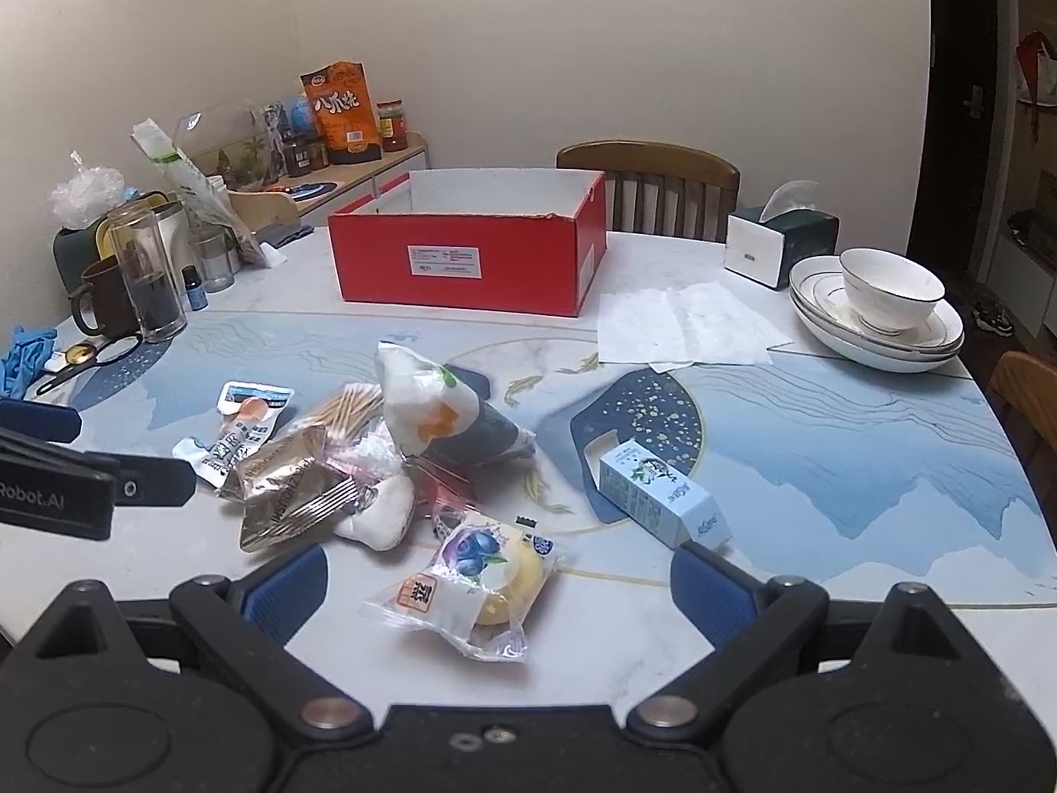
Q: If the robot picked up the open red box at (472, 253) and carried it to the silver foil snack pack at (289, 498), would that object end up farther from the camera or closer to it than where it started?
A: closer
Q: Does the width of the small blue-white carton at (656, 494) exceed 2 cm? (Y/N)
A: Y.
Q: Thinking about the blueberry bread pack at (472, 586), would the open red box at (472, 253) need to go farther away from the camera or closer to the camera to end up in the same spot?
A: closer
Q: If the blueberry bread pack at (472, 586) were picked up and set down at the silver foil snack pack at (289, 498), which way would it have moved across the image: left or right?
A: left
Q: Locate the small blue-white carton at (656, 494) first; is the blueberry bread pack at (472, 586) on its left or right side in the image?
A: left
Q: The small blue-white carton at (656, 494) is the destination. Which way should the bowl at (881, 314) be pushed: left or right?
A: left
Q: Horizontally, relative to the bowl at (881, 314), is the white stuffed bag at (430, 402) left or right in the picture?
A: left
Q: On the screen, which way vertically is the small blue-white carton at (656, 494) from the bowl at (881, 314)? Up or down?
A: down
